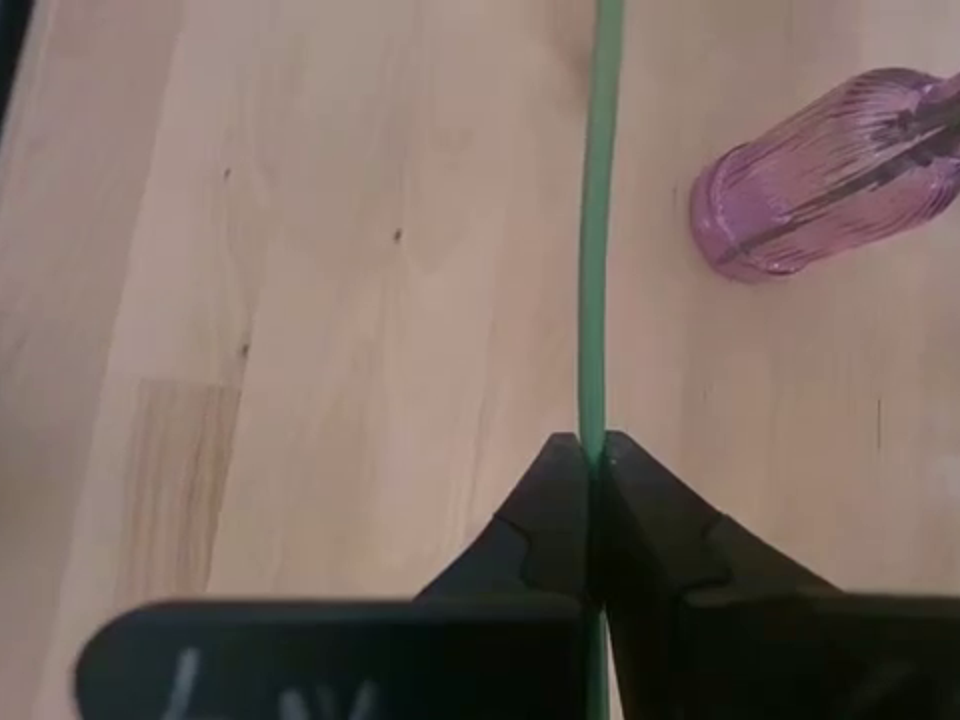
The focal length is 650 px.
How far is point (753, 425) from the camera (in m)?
0.31
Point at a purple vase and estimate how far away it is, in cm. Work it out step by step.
Position in the image: (835, 181)
Opposite edges: (826, 94), (895, 232)
Size in the image = sqrt((895 - 826)^2 + (232 - 94)^2) = 154 px
Actual size: about 5.8 cm
Depth = focal length * actual size / size in the image = 650 * 5.8 / 154 = 24.5 cm
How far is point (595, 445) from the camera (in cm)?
9.7
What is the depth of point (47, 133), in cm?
23.1
